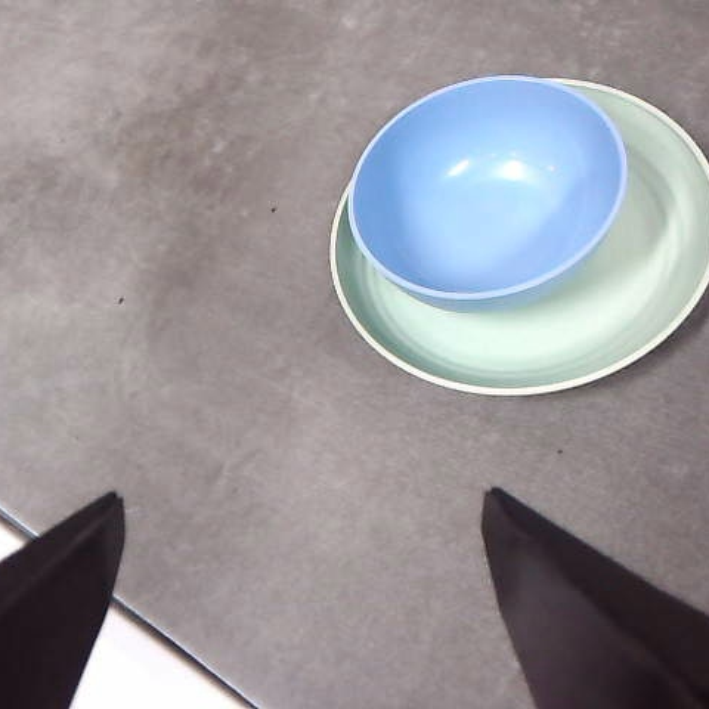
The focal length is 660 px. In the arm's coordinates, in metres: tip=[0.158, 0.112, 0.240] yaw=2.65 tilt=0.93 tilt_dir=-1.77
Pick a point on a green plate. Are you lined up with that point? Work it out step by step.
Green plate: at (634, 291)
Where the gripper would land, going straight down: (475, 641)
Gap right in the image ≈ 0.101 m
Gap up in the image ≈ 0.162 m
Image right, in the arm's axes = (cos(yaw), sin(yaw)) = (cos(2.65), sin(2.65)) = (-0.882, 0.472)
Image up, in the arm's axes = (-sin(yaw), cos(yaw)) = (-0.472, -0.882)
Move = gap right · image right + gap up · image up = 0.101 · (-0.882, 0.472) + 0.162 · (-0.472, -0.882) = (-0.166, -0.095) m
New position = tip + move = (0.158, 0.112) + (-0.166, -0.095) = (-0.008, 0.017) m
Distance to move = √((-0.166)² + (-0.095)²) = 0.191 m
Lined up (within 0.02 m)? 0.191 ≥ 0.02, so no
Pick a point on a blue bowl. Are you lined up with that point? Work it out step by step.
Blue bowl: at (486, 191)
Where the gripper would land, going straight down: (475, 641)
Gap right in the image ≈ 0.038 m
Gap up in the image ≈ 0.246 m
Image right, in the arm's axes = (cos(yaw), sin(yaw)) = (cos(2.65), sin(2.65)) = (-0.882, 0.472)
Image up, in the arm's axes = (-sin(yaw), cos(yaw)) = (-0.472, -0.882)
Move = gap right · image right + gap up · image up = 0.038 · (-0.882, 0.472) + 0.246 · (-0.472, -0.882) = (-0.150, -0.199) m
New position = tip + move = (0.158, 0.112) + (-0.150, -0.199) = (0.008, -0.087) m
Distance to move = √((-0.150)² + (-0.199)²) = 0.249 m
Lined up (within 0.02 m)? 0.249 ≥ 0.02, so no
